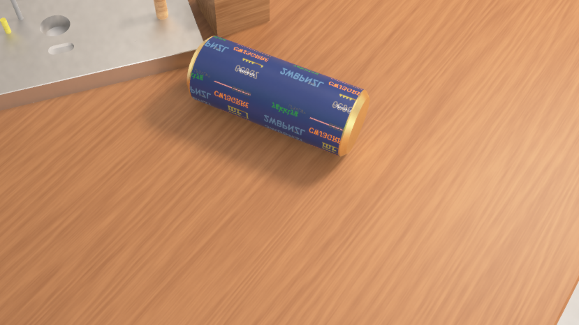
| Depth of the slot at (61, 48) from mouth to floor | 0.3 cm |
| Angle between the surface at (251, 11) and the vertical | 0 deg |
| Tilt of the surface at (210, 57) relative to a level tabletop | 18 deg |
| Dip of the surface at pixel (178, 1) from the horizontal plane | 0 deg |
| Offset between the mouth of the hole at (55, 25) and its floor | 1.3 cm |
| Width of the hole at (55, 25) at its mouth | 2.5 cm |
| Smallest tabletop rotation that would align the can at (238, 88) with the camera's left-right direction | 25 deg |
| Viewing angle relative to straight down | 34 deg |
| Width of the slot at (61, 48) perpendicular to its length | 1.0 cm |
